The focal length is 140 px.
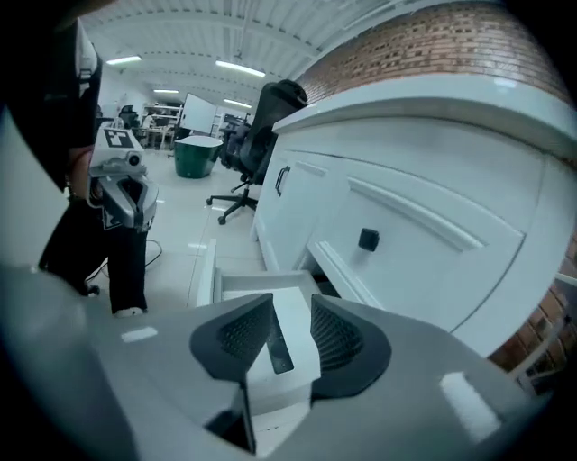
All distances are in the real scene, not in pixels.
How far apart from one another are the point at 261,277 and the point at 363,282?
220 mm

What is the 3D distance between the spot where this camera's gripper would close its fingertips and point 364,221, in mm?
165

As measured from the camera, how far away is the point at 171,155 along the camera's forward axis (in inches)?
95.70

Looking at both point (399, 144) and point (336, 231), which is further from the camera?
point (336, 231)

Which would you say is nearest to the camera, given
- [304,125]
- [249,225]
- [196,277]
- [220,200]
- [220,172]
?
[304,125]

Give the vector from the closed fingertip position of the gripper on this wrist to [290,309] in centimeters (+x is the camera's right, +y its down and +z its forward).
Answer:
(1.0, 14.6, 20.0)

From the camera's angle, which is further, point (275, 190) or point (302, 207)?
point (275, 190)

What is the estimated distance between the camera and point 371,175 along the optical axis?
18.5cm

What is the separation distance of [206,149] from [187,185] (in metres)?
0.617

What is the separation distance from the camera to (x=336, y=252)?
0.243 m

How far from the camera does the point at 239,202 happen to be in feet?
3.978

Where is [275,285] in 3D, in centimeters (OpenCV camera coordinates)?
(-3.7, 14.9, 33.5)

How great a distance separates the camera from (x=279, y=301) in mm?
314

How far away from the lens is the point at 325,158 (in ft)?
0.980

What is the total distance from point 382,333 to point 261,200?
33.98 inches

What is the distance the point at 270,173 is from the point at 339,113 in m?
0.562

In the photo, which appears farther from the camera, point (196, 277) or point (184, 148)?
point (184, 148)

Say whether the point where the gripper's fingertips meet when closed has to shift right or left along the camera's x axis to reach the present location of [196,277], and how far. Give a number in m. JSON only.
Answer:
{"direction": "left", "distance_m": 0.482}

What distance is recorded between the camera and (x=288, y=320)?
27.9 centimetres

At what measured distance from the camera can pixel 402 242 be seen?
13.8 centimetres

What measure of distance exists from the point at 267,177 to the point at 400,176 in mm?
744

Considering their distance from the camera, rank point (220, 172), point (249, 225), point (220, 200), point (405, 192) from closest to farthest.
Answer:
1. point (405, 192)
2. point (249, 225)
3. point (220, 200)
4. point (220, 172)

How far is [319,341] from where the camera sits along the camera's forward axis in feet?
0.294

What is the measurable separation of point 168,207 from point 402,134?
153.1cm

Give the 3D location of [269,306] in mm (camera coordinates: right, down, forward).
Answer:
(-17, 63, 101)

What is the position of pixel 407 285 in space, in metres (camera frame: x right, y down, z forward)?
(0.137, 0.067, 0.123)

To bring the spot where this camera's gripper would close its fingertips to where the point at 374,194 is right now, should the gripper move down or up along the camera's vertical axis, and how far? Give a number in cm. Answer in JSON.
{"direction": "up", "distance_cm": 10.3}
